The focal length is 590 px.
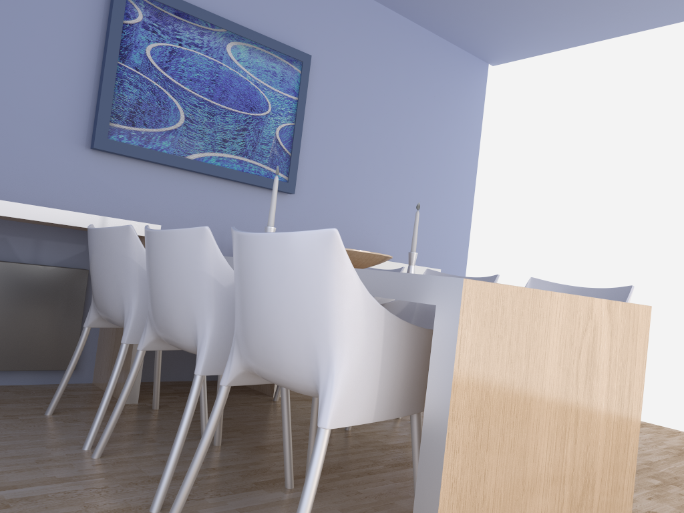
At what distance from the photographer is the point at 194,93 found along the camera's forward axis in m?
3.30

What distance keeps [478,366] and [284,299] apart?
47 centimetres

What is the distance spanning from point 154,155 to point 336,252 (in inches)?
86.5

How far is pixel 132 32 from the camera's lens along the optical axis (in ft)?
10.0

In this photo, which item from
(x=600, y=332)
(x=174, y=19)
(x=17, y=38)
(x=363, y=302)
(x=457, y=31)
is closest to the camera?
(x=363, y=302)

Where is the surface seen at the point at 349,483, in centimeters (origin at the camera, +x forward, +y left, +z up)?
(201, -3, -77)

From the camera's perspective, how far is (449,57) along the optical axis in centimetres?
480

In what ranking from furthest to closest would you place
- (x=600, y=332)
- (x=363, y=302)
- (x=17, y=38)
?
(x=17, y=38)
(x=600, y=332)
(x=363, y=302)

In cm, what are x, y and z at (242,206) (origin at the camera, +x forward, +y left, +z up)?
(361, 61, 30)

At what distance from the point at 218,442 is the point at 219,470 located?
0.27 meters

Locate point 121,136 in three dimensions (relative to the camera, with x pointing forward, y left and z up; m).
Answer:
(3.05, 1.13, 0.62)

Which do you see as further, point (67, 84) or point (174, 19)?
point (174, 19)

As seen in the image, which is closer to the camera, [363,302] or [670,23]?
[363,302]

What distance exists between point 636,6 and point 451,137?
157 centimetres

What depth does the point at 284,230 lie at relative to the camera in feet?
12.5

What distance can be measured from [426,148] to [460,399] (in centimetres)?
358

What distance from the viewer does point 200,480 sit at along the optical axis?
6.16 feet

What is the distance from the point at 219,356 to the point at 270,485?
0.49m

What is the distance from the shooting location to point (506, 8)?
412cm

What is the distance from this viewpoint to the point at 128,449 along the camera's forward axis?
2.09 m

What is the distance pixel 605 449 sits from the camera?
1775 mm

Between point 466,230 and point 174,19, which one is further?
point 466,230

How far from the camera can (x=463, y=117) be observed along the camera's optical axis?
4.95m
